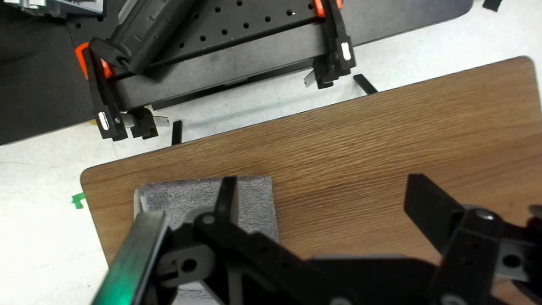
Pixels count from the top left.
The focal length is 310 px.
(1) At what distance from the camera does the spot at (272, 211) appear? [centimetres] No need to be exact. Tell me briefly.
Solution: Looks like 39 centimeters.
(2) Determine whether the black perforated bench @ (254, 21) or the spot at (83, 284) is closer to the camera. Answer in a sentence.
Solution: It looks like the black perforated bench @ (254, 21) is nearer.
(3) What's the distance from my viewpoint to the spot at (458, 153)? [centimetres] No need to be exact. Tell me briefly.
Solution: 40 centimeters or so.
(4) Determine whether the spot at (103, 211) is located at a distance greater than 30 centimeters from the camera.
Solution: yes
